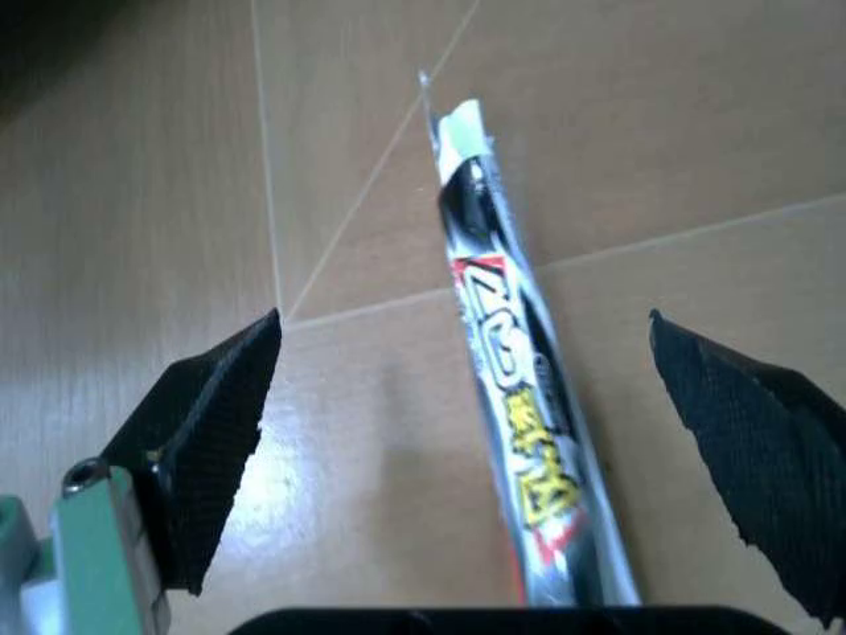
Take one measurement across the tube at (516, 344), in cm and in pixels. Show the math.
Actual span ≈ 3.6 cm
Edges: (471, 358), (556, 332)
Span in pixels = √((556 − 471)² + (358 − 332)²) = 89 px
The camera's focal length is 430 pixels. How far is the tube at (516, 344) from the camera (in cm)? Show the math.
Depth = focal length × actual span / span in pixels = 430 × 3.6 / 89 = 17.4 cm
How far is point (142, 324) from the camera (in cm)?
20.4
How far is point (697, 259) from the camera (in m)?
0.22
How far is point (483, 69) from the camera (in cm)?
24.2
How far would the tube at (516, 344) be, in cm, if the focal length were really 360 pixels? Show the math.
Depth = focal length × actual span / span in pixels = 360 × 3.6 / 89 = 14.6 cm
